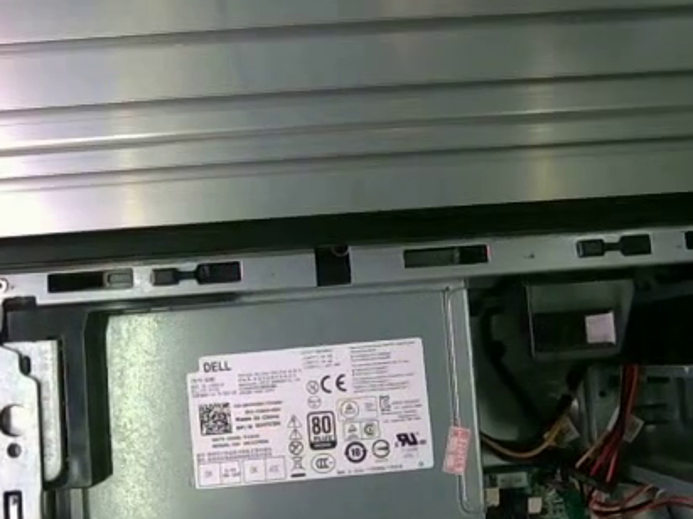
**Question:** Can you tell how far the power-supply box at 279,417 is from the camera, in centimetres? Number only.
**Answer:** 21.2

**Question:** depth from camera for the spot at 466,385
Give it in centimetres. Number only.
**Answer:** 21.8

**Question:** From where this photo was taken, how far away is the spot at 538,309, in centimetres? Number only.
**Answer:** 22.6

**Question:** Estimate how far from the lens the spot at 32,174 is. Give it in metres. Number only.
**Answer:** 0.377

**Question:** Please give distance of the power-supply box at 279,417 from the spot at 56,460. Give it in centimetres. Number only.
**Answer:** 6.9

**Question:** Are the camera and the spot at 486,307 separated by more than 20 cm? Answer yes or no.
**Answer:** yes

